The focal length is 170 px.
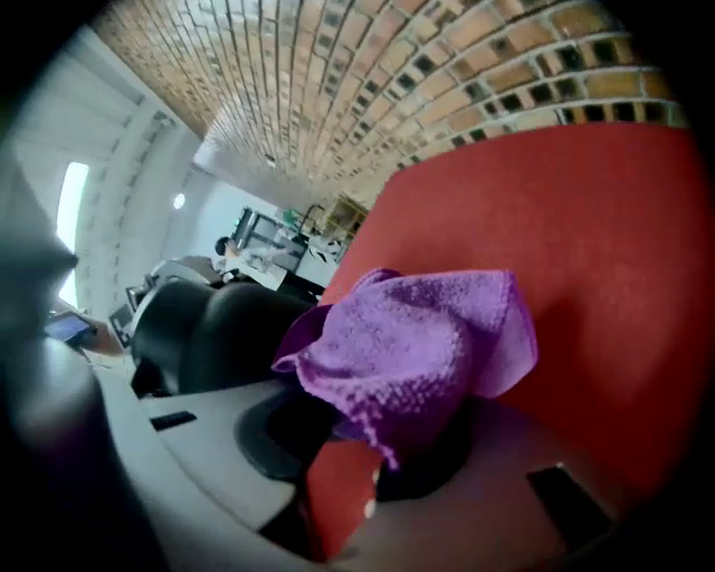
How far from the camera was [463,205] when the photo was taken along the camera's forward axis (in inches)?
6.63

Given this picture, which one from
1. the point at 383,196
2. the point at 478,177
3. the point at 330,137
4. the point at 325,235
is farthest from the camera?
the point at 325,235

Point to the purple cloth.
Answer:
(419, 334)

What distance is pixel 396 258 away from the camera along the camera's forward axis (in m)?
0.24

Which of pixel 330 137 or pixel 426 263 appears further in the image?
pixel 330 137

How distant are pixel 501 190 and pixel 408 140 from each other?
0.56 m

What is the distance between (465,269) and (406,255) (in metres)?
0.09

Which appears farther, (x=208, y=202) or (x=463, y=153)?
(x=208, y=202)

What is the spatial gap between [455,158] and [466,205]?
12.1cm

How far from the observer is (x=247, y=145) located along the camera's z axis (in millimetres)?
1094

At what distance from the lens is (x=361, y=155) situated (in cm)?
73.2

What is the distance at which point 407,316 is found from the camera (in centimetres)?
8.6

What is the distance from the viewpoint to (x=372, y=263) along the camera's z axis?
11.52 inches

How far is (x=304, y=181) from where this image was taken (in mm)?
1552

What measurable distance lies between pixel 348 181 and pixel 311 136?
44.5 centimetres

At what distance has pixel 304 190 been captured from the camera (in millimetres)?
1884

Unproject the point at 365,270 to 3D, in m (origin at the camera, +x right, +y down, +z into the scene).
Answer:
(0.018, -0.024, 0.301)

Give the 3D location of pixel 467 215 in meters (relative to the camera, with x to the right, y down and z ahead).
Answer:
(0.124, -0.077, 0.159)
